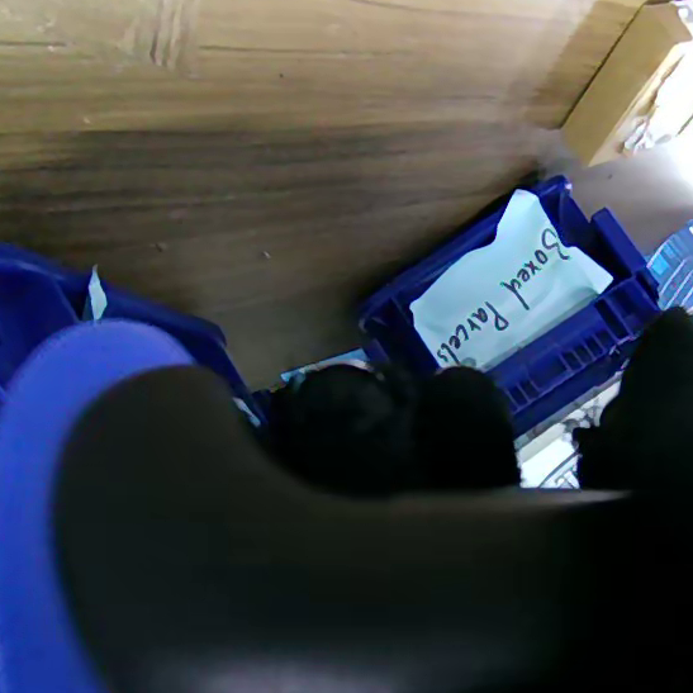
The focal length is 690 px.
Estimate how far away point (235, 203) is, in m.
0.336
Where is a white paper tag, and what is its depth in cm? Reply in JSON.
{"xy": [523, 280], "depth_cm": 50.9}
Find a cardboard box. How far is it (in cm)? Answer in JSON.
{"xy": [687, 42], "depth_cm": 40.2}
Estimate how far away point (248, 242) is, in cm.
37.6
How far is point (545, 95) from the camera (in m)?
0.433
